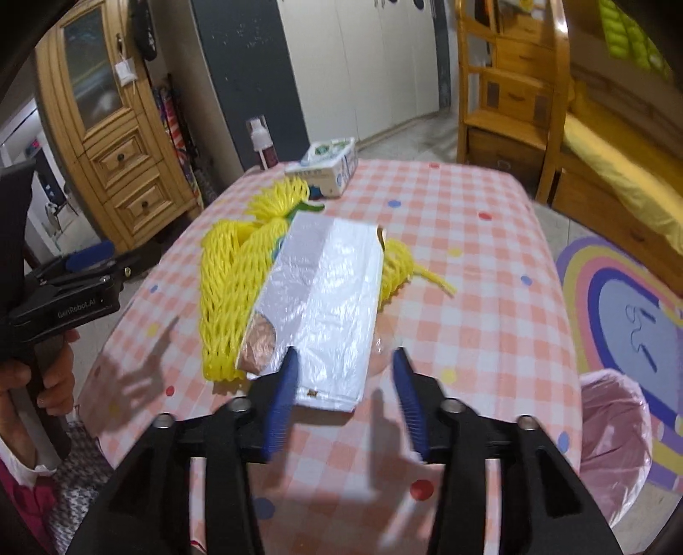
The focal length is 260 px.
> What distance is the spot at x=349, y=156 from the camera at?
30.9 centimeters
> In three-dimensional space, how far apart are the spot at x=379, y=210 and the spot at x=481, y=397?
20.6 centimeters
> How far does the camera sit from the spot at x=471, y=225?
23.4 centimeters
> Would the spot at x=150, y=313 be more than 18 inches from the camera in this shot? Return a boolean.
false
